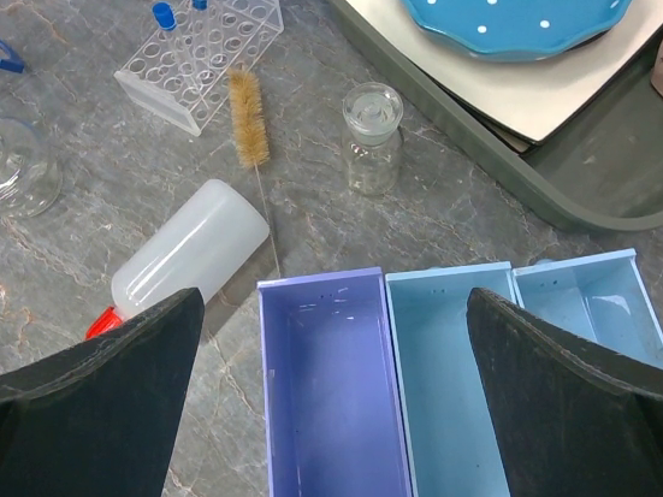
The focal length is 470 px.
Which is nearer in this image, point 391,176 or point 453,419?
point 453,419

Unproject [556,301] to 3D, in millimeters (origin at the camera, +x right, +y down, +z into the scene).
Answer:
(160, 38, 332)

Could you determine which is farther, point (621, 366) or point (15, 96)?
point (15, 96)

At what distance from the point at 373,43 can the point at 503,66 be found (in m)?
0.105

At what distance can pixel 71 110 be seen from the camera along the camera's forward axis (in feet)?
1.354

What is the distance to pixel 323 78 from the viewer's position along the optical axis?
0.408 meters

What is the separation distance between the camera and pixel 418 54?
1.219 feet

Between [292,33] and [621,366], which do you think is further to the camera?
[292,33]

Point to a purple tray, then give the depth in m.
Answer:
(330,418), 0.318 m

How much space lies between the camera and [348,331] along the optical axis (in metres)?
0.335

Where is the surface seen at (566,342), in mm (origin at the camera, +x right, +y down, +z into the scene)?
(49, 20, 98)

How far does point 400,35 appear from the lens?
14.86 inches

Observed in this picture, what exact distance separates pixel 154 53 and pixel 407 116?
0.220 meters

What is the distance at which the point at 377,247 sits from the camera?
0.359m

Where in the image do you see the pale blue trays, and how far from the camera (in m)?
(456,358), 0.326 m

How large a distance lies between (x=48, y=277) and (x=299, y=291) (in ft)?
0.702

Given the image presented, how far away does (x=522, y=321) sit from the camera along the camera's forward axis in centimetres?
11.1

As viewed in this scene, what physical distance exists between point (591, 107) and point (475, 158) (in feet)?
0.374

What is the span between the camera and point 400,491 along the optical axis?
302 millimetres
